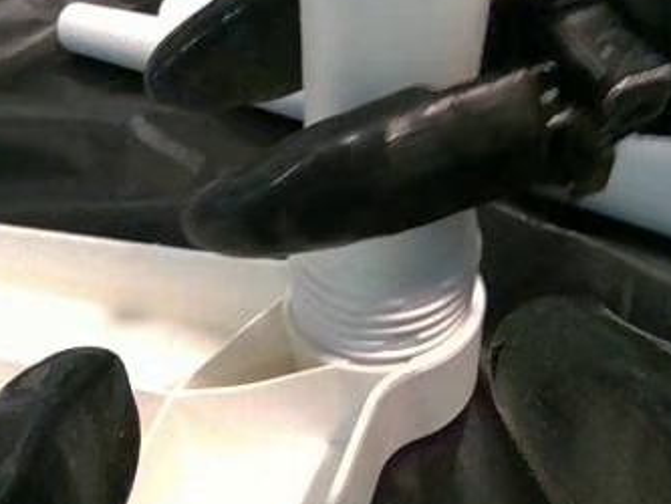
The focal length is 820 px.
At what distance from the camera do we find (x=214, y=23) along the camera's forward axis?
19.0 cm

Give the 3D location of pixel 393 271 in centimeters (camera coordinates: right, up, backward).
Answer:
(1.2, -0.4, -17.1)

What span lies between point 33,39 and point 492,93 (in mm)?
284

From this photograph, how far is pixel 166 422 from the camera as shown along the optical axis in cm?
18.5

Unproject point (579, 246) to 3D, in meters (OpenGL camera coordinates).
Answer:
(0.070, 0.001, -0.247)

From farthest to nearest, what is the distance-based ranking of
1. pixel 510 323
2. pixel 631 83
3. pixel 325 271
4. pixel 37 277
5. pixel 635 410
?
pixel 37 277 > pixel 325 271 > pixel 631 83 > pixel 510 323 > pixel 635 410

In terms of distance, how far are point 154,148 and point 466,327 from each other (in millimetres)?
158

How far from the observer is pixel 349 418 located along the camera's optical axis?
0.183 metres

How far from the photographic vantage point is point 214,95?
0.661ft

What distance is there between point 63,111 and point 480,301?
0.680 ft

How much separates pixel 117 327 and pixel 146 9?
206 mm

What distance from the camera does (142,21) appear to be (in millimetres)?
336

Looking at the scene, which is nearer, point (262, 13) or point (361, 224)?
point (361, 224)

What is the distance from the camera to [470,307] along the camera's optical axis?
0.633 ft

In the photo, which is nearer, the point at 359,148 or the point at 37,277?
the point at 359,148

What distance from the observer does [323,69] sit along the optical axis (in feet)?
0.492

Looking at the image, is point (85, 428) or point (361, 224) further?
point (361, 224)

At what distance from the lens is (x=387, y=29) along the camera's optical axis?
0.139m

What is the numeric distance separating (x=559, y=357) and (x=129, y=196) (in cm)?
21.7

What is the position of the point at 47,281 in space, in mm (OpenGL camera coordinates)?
(-83, -8, -228)

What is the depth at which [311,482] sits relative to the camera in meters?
0.178

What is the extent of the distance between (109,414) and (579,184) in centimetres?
9.7

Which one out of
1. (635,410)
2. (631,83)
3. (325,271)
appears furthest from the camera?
(325,271)
